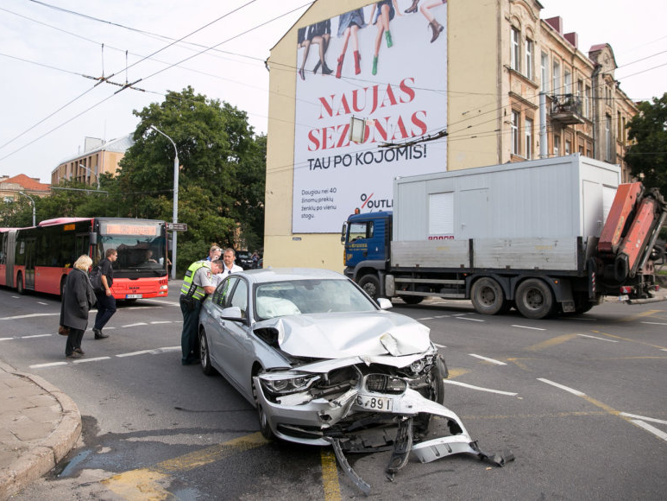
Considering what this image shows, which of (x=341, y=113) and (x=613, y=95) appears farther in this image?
(x=613, y=95)

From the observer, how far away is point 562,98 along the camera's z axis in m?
28.7

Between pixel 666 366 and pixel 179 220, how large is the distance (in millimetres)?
32579

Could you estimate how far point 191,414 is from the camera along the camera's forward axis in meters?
5.30

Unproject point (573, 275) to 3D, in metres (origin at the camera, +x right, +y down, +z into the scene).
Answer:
(5.43, 0.58, 12.45)

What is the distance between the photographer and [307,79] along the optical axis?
3187 cm

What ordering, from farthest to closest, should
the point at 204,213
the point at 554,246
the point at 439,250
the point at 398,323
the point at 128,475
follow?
the point at 204,213 > the point at 439,250 > the point at 554,246 > the point at 398,323 > the point at 128,475

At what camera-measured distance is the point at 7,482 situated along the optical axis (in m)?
3.45

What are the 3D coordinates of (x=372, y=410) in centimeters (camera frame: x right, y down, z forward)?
(28, 116, 390)

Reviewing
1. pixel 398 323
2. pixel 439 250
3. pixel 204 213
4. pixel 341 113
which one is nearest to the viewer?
pixel 398 323

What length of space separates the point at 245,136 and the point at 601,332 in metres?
37.5

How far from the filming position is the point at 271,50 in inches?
1364

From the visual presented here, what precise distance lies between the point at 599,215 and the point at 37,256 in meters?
18.2

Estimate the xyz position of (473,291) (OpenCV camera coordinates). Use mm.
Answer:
(3684, 1083, 14408)

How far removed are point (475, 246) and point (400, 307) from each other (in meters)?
3.30

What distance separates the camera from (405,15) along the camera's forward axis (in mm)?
27030

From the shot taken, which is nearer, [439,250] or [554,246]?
[554,246]

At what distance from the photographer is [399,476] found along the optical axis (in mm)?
3721

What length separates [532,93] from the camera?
86.8ft

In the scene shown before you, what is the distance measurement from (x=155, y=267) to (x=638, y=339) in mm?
12832

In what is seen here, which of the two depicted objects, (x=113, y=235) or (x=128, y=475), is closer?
(x=128, y=475)

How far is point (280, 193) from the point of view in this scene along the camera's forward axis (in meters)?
33.1

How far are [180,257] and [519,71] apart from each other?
22992mm
